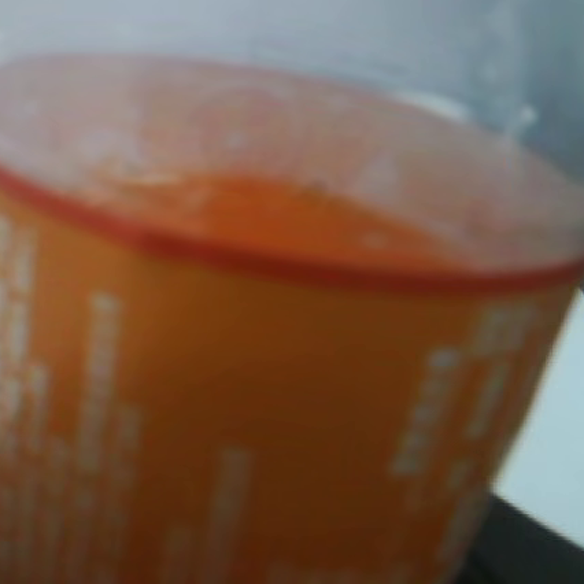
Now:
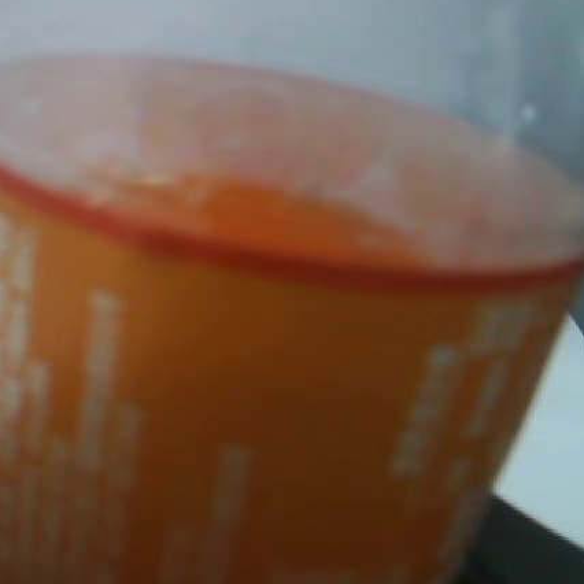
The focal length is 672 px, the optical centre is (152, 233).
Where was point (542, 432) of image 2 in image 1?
[547, 394]
